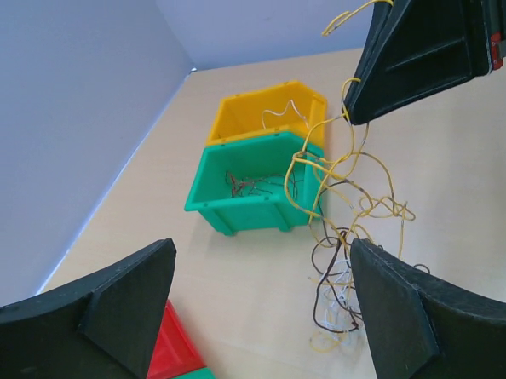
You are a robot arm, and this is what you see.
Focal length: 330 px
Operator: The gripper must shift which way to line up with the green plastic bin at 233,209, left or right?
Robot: Left, no doubt.
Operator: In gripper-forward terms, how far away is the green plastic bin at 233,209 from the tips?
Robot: I'd say 7.8 in.
